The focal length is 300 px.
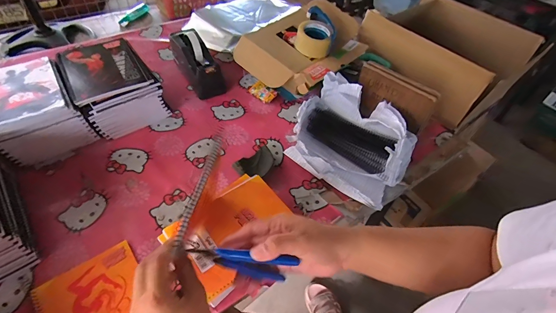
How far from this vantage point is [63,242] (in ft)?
1.745

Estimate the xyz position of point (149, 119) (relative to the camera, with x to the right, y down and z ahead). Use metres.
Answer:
(-0.309, -0.088, 0.723)

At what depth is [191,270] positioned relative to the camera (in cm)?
32.7

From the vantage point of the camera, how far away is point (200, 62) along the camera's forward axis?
790 millimetres

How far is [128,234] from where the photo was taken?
1.809ft

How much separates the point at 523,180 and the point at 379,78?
3.547ft

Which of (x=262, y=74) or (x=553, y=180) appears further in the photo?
(x=553, y=180)

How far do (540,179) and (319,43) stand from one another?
4.077 ft

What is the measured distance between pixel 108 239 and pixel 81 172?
17.2 cm

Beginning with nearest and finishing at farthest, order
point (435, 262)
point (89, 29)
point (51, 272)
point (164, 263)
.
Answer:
1. point (164, 263)
2. point (435, 262)
3. point (51, 272)
4. point (89, 29)

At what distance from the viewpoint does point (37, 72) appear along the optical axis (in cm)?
64.3

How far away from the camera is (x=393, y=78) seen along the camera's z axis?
71.5cm

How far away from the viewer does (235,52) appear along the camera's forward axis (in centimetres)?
83.7

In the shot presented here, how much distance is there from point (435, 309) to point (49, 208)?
2.121 ft

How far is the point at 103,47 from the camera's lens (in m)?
0.724

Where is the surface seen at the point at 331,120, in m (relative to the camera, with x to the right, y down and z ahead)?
(0.135, -0.092, 0.763)

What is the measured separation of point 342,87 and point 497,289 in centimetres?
54.7

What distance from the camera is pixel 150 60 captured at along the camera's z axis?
89.4cm

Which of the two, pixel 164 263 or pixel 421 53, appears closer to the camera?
pixel 164 263

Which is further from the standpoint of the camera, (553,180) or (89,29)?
(89,29)

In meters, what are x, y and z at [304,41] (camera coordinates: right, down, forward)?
(0.072, -0.314, 0.820)

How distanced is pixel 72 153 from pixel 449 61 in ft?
3.138

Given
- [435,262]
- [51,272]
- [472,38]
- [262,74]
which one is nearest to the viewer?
[435,262]
